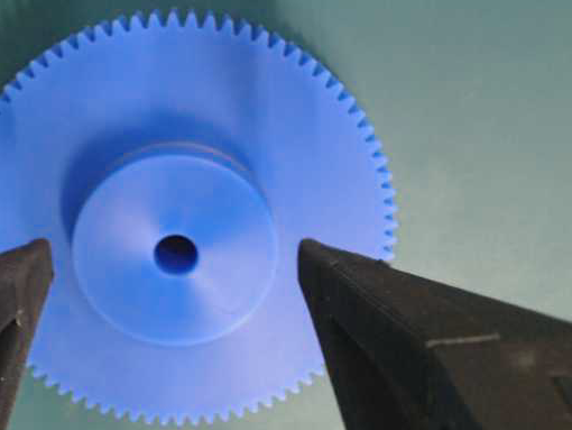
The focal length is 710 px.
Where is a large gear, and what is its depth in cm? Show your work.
Location: (135, 125)
Edge pixels: (68, 38), (293, 393)
Size in pixels = sqrt((293 - 68)**2 + (393 - 38)**2) = 420 px
Physical size ~ 13.1 cm
Distance = focal length * physical size / size in pixels = 710 * 13.1 / 420 = 22.1 cm
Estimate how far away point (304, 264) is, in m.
0.161
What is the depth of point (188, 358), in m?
0.228
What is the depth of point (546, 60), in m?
0.214
